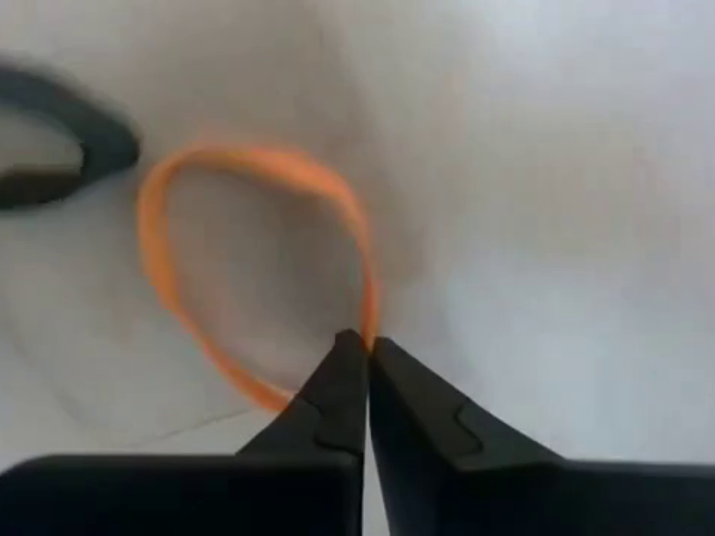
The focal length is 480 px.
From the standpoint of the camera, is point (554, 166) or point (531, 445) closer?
point (531, 445)

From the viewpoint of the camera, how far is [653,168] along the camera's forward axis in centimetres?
9.4

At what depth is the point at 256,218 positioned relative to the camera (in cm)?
9.8

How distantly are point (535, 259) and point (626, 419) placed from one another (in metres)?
0.054

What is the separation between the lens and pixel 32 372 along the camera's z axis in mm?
117

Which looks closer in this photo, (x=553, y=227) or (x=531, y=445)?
(x=531, y=445)

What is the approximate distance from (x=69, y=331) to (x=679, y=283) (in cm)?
13.8

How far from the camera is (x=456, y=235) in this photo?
0.100 metres

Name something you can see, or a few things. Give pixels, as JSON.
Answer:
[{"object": "orange rubber band", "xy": [157, 237]}]

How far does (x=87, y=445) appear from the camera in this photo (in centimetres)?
12.9

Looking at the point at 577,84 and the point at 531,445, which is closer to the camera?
the point at 531,445

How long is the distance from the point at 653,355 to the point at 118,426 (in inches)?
5.31

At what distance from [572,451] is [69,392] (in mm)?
132

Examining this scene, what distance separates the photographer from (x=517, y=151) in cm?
9.2

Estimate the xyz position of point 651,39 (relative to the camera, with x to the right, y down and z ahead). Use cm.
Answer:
(4.9, -3.8, 8.4)

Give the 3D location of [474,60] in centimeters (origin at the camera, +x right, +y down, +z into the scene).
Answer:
(2.0, -3.6, 8.5)

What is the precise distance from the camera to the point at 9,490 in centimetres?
3.3

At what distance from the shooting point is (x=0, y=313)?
0.109m
